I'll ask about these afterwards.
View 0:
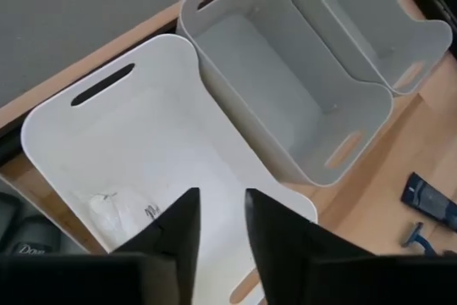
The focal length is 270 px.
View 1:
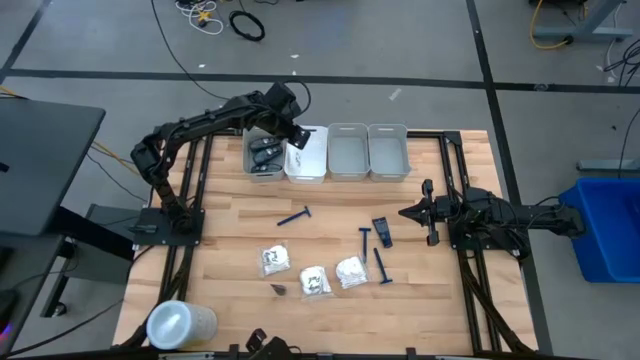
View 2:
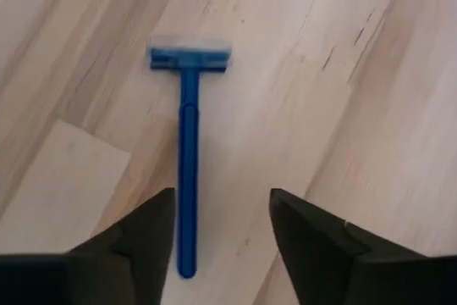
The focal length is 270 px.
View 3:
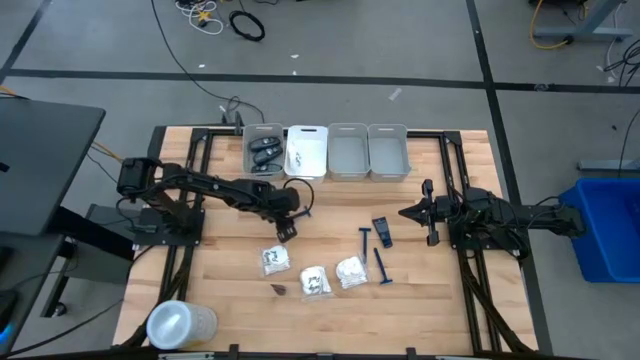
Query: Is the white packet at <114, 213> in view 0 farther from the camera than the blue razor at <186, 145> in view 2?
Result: Yes
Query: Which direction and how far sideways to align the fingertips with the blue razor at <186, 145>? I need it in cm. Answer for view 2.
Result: 1.6cm to the left
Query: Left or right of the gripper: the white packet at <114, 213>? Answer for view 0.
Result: Left
